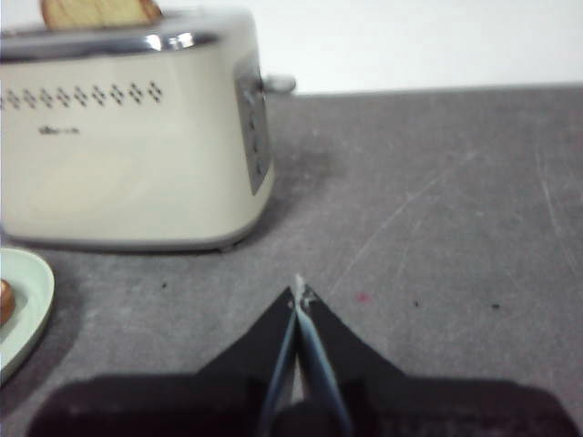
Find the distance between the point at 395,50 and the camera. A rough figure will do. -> 70 centimeters
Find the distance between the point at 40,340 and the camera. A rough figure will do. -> 29 centimeters
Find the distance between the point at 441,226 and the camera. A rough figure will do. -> 38 centimeters
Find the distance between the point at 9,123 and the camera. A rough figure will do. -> 31 centimeters
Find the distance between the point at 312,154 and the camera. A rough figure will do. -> 54 centimeters
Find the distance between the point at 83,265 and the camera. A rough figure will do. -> 36 centimeters
